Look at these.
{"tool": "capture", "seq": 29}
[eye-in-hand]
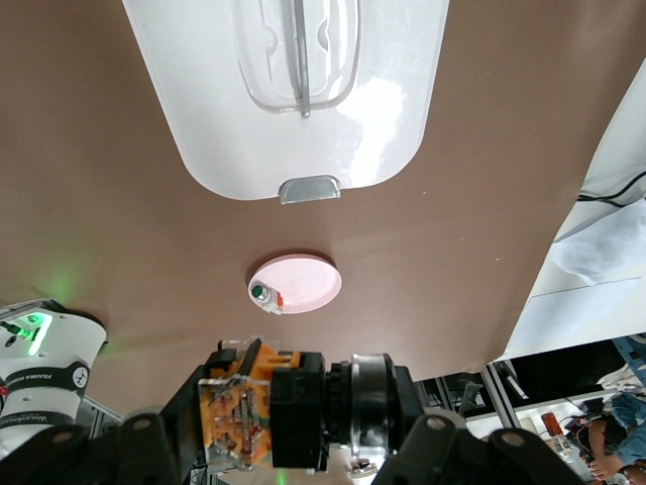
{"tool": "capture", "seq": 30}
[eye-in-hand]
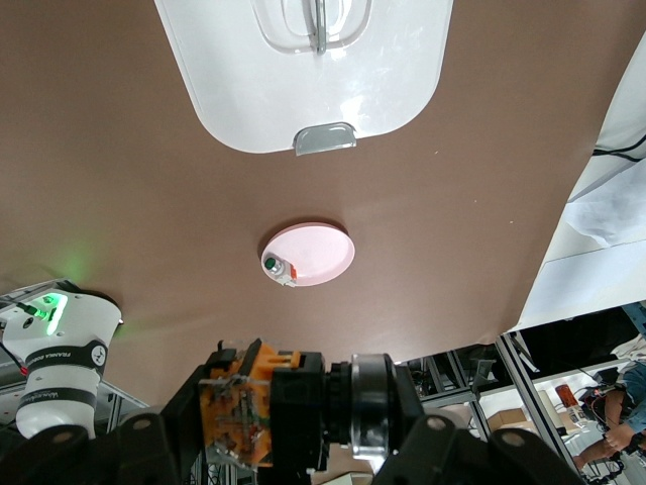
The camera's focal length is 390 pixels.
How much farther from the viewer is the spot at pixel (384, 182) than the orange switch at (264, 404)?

0.541 meters

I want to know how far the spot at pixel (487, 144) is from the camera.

0.640 meters

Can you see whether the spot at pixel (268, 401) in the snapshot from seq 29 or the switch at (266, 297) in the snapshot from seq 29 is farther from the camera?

The switch at (266, 297) in the snapshot from seq 29

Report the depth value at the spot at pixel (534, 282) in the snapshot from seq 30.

1.040 meters

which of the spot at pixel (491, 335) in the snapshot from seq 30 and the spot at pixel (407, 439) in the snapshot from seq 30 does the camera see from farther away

The spot at pixel (491, 335) in the snapshot from seq 30

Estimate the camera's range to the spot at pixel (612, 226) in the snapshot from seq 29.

0.784 meters

